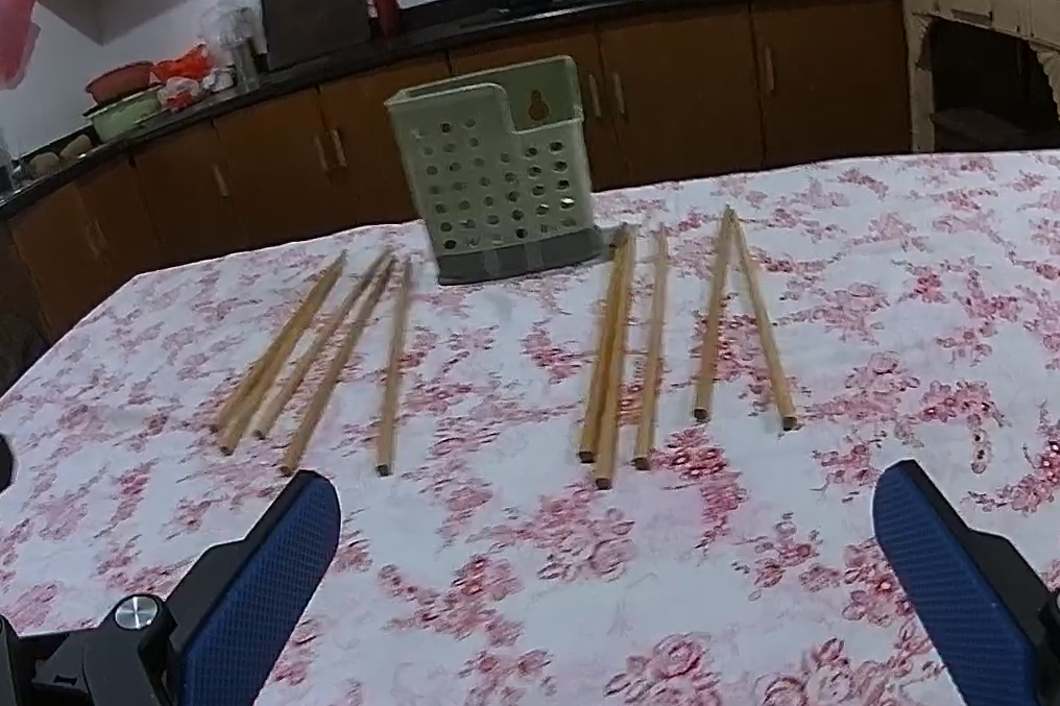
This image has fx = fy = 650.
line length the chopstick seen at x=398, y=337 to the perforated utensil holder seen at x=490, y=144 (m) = 0.145
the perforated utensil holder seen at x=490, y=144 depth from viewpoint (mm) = 428
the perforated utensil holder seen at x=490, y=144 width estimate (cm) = 12.9
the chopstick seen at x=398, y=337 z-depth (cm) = 41.5
